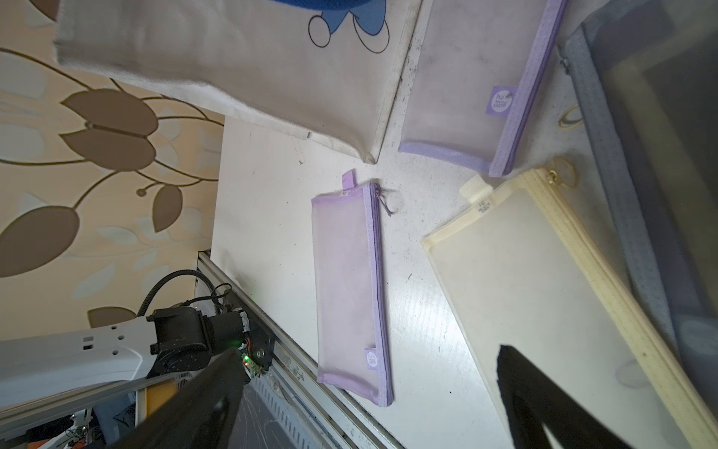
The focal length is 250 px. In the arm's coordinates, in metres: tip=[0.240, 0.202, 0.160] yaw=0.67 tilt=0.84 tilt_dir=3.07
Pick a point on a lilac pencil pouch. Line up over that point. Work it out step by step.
Lilac pencil pouch: pixel (352, 363)
Spot straight below the gripper: (482, 294)
Offset right in the picture: about -0.150 m
Offset up in the picture: about -0.098 m
Picture right, in the arm's axes = (cos(yaw), sin(yaw)) = (cos(0.67), sin(0.67)) = (0.784, 0.621)
Picture up, in the arm's axes = (-sin(yaw), cos(yaw)) = (-0.621, 0.784)
Move = offset right * picture right + offset up * picture up = -0.150 * (0.784, 0.621) + (-0.098) * (-0.621, 0.784) = (-0.057, -0.170) m
Target = tip + move = (0.240, 0.202) + (-0.057, -0.170) = (0.183, 0.032) m
Distance to move = sqrt((-0.057)^2 + (-0.170)^2) = 0.179 m
Already lined up (within 0.02 m)? 0.179 >= 0.02, so no
